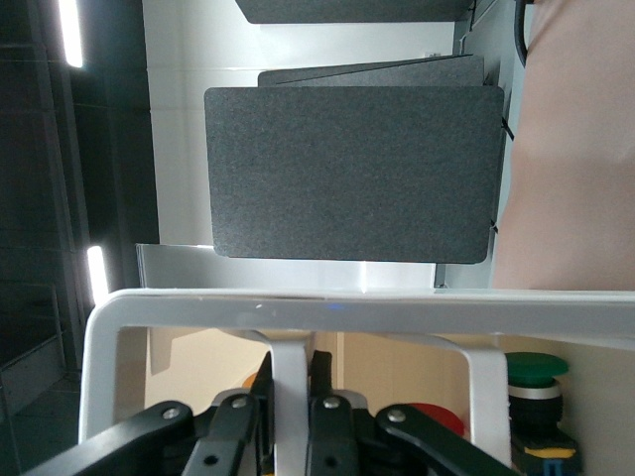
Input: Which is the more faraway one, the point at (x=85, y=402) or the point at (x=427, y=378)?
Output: the point at (x=427, y=378)
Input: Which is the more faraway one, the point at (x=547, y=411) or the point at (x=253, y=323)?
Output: the point at (x=547, y=411)
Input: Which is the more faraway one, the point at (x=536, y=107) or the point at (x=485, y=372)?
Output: the point at (x=536, y=107)
